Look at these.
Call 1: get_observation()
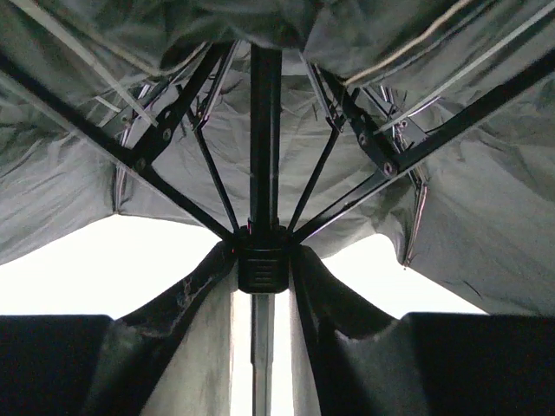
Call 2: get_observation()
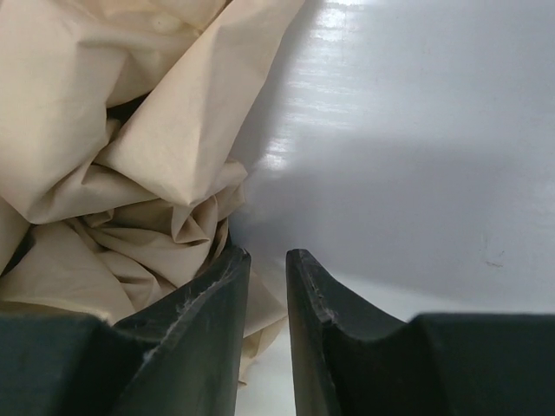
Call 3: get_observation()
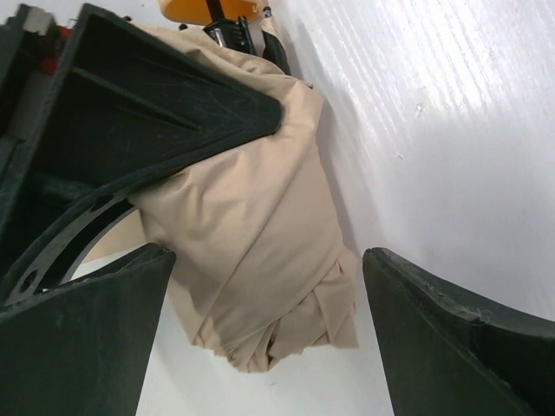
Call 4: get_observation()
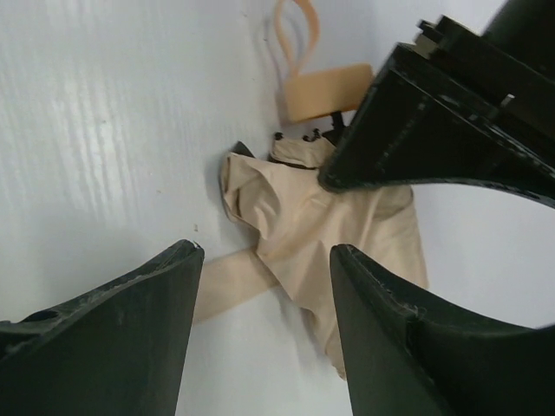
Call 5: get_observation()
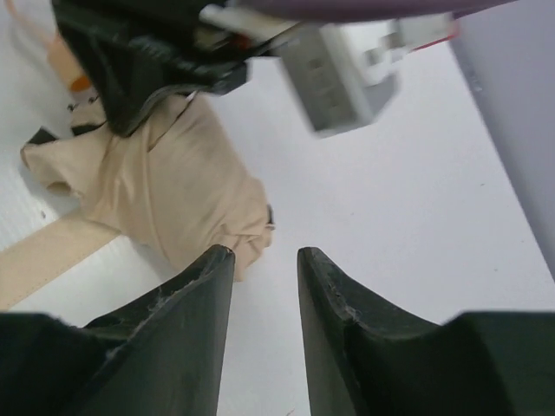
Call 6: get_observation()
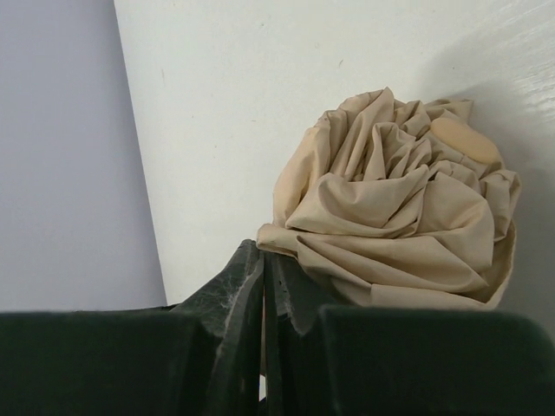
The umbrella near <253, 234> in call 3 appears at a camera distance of 14 centimetres.
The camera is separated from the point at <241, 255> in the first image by 13 centimetres.
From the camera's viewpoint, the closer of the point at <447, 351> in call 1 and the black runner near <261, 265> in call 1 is the point at <447, 351> in call 1.
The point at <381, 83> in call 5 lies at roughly 13 centimetres from the camera.
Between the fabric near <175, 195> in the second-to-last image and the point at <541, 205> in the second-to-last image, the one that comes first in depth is the fabric near <175, 195> in the second-to-last image.
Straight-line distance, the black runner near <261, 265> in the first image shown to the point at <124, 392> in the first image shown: 8 centimetres.
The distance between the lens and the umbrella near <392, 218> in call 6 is 11 centimetres.
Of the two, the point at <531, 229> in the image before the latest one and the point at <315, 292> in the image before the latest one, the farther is the point at <531, 229> in the image before the latest one.
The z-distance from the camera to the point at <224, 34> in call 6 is 31 centimetres.
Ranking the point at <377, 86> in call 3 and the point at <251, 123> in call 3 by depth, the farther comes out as the point at <377, 86> in call 3.
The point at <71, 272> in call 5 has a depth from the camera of 24 centimetres.
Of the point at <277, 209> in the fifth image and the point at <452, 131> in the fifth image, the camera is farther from the point at <452, 131> in the fifth image.
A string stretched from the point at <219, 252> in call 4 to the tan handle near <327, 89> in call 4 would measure 11 centimetres.
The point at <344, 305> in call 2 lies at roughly 8 centimetres from the camera.
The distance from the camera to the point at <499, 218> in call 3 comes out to 16 centimetres.
